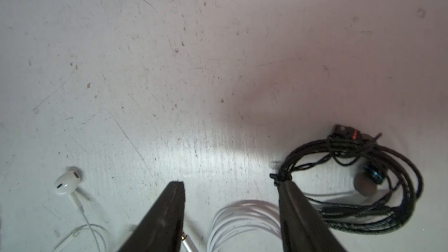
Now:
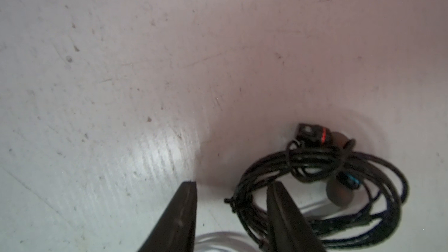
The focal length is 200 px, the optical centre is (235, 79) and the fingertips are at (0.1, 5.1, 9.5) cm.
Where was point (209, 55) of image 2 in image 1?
[274, 61]
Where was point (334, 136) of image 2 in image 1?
[363, 136]
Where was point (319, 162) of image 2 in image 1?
[351, 148]
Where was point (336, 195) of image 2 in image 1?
[362, 187]
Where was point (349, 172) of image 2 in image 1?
[374, 163]
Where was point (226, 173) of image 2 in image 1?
[274, 152]
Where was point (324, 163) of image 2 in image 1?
[354, 149]
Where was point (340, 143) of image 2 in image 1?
[367, 139]
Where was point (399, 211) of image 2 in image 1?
[413, 206]
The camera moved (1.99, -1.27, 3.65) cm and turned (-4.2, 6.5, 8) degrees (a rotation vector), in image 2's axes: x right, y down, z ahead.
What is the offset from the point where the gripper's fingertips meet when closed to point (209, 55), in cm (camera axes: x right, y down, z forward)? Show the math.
Match in image 1: (274, 61)
Lens distortion: small
With the camera's turn undone = (274, 61) rotated by (4.2, -6.5, -8) degrees = (247, 43)
Parallax in x = 247 - 209 = 38 px
Pixels from centre = 247 - 235 = 12 px
Depth = (focal length × move right - pixels from centre × move ahead) / parallax = (200 × 1.99 - 12 × 3.65) / 38 = (398 - 43.8) / 38 = 354.2 / 38 = 9.3 cm
Right of the camera = (x - centre x) × depth / focal length = (209 - 235) × 9.3 / 200 = -1.2 cm
Down from the camera = (y - centre y) × depth / focal length = (55 - 79) × 9.3 / 200 = -1.1 cm
Offset = (right, down, depth) - fingertips = (-1.2, -1.1, 9.3) - (0.1, 5.1, 9.5) = (-1.3, -6.2, -0.2) cm
Between the fingers? no
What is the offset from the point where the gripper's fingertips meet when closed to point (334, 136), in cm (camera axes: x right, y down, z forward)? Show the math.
Match in image 1: (363, 136)
Lens distortion: small
With the camera's turn undone = (363, 136) rotated by (4.2, -6.5, -8) degrees = (337, 102)
Parallax in y = 102 - 136 = -34 px
Pixels from centre = 102 - 79 = 23 px
Depth = (focal length × move down - pixels from centre × move ahead) / parallax = (200 × (-1.27) - 23 × 3.65) / (-34) = (-254 - 83.95) / (-34) = -337.95 / (-34) = 9.9 cm
Right of the camera ≈ 5.0 cm
Down from the camera ≈ 2.6 cm
Offset = (right, down, depth) - fingertips = (5.0, 2.6, 9.9) - (0.1, 5.1, 9.5) = (4.9, -2.5, 0.4) cm
Between the fingers? no
